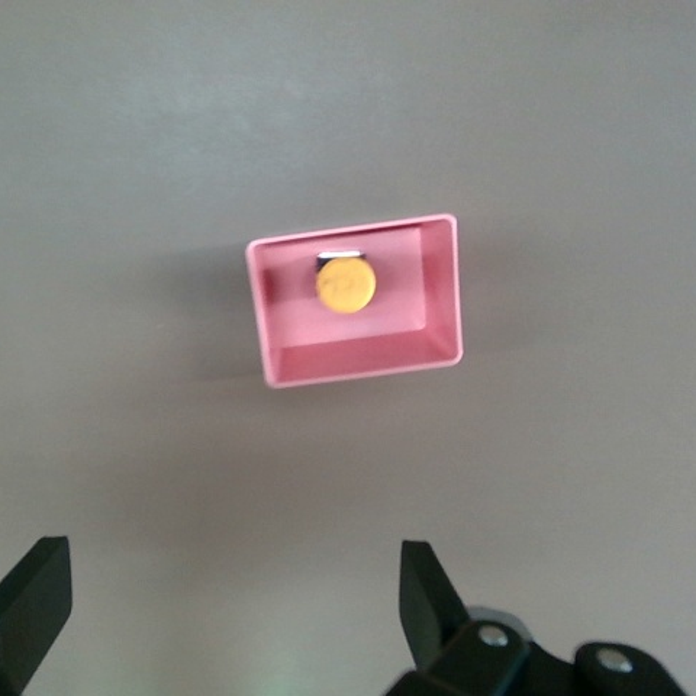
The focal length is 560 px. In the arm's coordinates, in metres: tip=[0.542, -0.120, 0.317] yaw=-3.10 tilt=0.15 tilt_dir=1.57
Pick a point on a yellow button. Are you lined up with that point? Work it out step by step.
Yellow button: at (347, 282)
Going straight down, the gripper lands at: (260, 344)
Offset right in the picture ~ 0.060 m
Offset up in the picture ~ 0.045 m
Picture right, in the arm's axes = (cos(yaw), sin(yaw)) = (cos(-3.10), sin(-3.10)) = (-0.999, -0.042)
Picture up, in the arm's axes = (-sin(yaw), cos(yaw)) = (0.042, -0.999)
Move = offset right * picture right + offset up * picture up = 0.060 * (-0.999, -0.042) + 0.045 * (0.042, -0.999) = (-0.058, -0.047) m
Target = tip + move = (0.542, -0.120) + (-0.058, -0.047) = (0.484, -0.167) m
Distance to move = sqrt((-0.058)**2 + (-0.047)**2) = 0.075 m
Lined up (within 0.02 m)? 0.075 >= 0.02, so no
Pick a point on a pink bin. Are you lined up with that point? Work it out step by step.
Pink bin: at (408, 329)
Going straight down, the gripper lands at: (260, 344)
Offset right in the picture ~ 0.123 m
Offset up in the picture ~ -0.007 m (as if seen from straight overhead; perspective puts the point's pixel above the landing spot)
Picture right, in the arm's axes = (cos(yaw), sin(yaw)) = (cos(-3.10), sin(-3.10)) = (-0.999, -0.042)
Picture up, in the arm's axes = (-sin(yaw), cos(yaw)) = (0.042, -0.999)
Move = offset right * picture right + offset up * picture up = 0.123 * (-0.999, -0.042) + (-0.007) * (0.042, -0.999) = (-0.123, 0.002) m
Target = tip + move = (0.542, -0.120) + (-0.123, 0.002) = (0.419, -0.118) m
Distance to move = sqrt((-0.123)**2 + 0.002**2) = 0.123 m
Lined up (within 0.02 m)? 0.123 >= 0.02, so no
